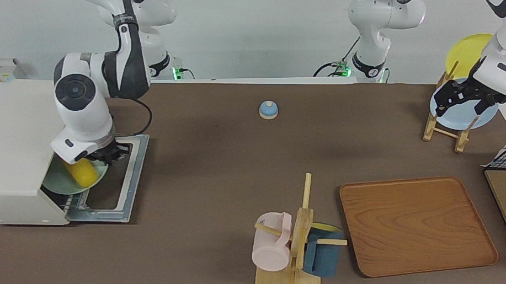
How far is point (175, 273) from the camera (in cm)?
84.9
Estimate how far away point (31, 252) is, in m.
0.871
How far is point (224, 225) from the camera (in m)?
0.925
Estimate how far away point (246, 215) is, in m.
0.943
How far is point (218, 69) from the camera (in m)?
1.986
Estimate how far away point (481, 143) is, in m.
1.105
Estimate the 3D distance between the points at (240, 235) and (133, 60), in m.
0.510
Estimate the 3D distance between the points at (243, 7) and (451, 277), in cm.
142.9
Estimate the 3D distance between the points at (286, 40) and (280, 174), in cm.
106.9
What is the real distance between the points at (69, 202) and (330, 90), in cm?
90.7
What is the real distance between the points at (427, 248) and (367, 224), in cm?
16.0
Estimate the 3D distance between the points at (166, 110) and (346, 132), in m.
0.611
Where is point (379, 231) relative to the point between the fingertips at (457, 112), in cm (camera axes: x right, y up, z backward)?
-12.7, -30.6, -14.3
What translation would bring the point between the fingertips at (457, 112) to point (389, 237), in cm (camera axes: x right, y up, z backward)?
-10.6, -32.0, -13.0
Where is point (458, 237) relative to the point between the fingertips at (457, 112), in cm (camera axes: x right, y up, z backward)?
8.6, -32.2, -14.2
